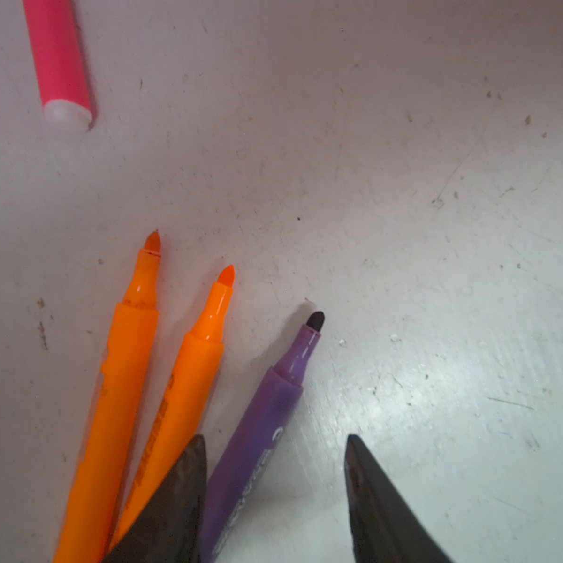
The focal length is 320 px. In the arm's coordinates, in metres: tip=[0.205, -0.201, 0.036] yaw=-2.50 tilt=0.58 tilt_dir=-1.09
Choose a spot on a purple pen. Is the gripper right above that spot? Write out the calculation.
Purple pen: pixel (260, 429)
Where the gripper would land: (270, 437)
Offset right in the picture ~ -0.003 m
Offset up in the picture ~ 0.002 m
Picture right, in the arm's axes = (cos(yaw), sin(yaw)) = (cos(-2.50), sin(-2.50)) = (-0.801, -0.598)
Picture up, in the arm's axes = (-sin(yaw), cos(yaw)) = (0.598, -0.801)
Move = offset right * picture right + offset up * picture up = -0.003 * (-0.801, -0.598) + 0.002 * (0.598, -0.801) = (0.004, 0.000) m
New position = tip + move = (0.205, -0.201) + (0.004, 0.000) = (0.209, -0.201) m
Length of the move = sqrt(0.004**2 + 0.000**2) = 0.004 m
Lined up (within 0.02 m)? 0.004 < 0.02, so yes
